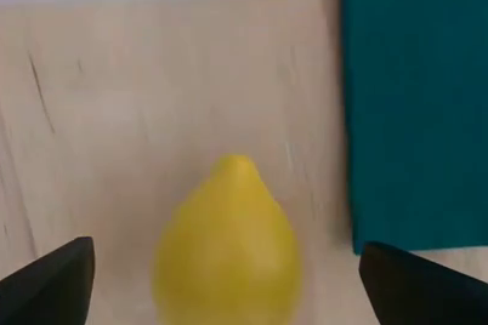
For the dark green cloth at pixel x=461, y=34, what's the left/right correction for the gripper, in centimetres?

7.8 cm right.

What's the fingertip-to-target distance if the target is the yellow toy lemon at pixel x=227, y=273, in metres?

Approximately 0.007 m.

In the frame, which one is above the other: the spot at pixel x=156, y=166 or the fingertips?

The spot at pixel x=156, y=166.

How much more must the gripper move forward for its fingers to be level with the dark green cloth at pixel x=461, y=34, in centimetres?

Approximately 4.1 cm.

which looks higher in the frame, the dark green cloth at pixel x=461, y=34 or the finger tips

The dark green cloth at pixel x=461, y=34.

